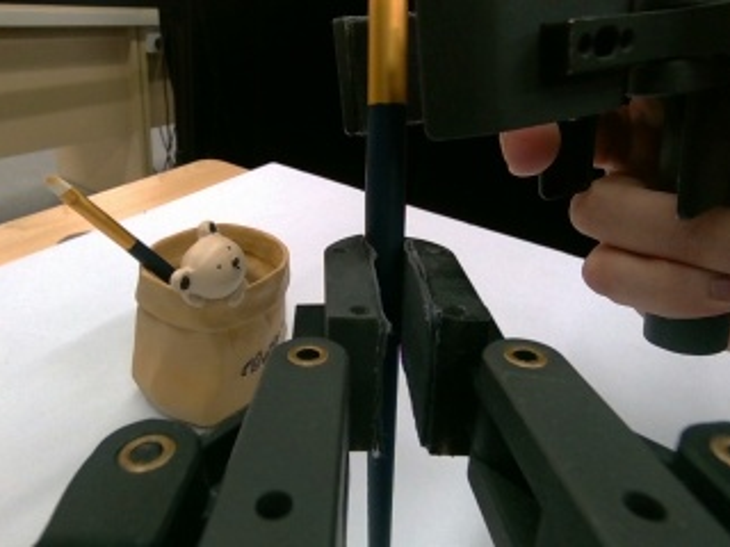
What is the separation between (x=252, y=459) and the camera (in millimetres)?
51

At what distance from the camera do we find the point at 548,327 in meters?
0.367

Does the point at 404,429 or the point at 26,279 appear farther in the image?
the point at 26,279

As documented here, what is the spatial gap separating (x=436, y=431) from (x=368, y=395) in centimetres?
1.4

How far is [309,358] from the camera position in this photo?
0.226 ft

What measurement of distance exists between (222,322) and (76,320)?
0.466 feet

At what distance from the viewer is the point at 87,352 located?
0.278 m

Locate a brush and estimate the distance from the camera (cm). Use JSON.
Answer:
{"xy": [106, 219], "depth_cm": 20.5}

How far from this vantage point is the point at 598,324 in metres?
0.377

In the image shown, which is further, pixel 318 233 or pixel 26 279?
pixel 318 233

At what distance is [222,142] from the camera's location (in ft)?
4.559

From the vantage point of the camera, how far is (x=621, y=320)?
0.384 m

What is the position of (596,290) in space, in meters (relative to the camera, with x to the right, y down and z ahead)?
(0.075, 0.006, 0.166)

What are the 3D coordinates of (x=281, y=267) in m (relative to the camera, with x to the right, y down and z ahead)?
(-0.042, -0.003, 0.244)

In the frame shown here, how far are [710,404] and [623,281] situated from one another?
0.740 feet

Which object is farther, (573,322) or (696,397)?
(573,322)

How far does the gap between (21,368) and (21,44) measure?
145.6 cm

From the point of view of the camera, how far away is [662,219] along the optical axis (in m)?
0.140
